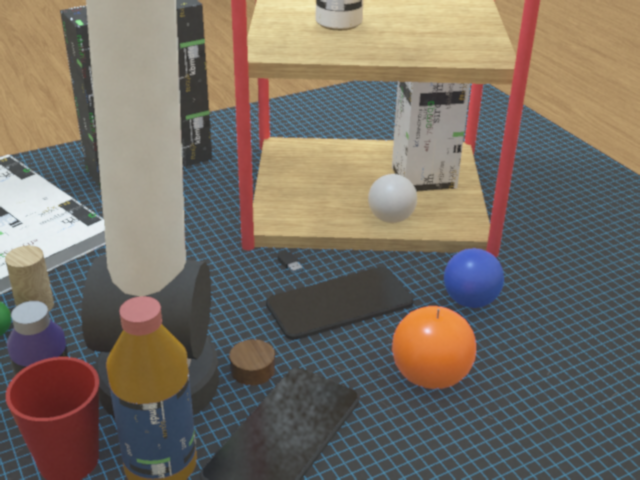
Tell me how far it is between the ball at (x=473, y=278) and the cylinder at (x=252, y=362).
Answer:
24.3 cm.
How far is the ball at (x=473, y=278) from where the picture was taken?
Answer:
87.9 cm.
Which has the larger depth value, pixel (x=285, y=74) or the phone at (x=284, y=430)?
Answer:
Pixel (x=285, y=74).
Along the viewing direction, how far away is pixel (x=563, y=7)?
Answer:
405.3 cm.
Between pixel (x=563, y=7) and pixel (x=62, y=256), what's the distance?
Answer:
358.3 cm.
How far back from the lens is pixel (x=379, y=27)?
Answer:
95.9 cm.
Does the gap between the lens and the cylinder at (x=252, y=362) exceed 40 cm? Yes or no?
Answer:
Yes.
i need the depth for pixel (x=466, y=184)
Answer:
109.6 cm.
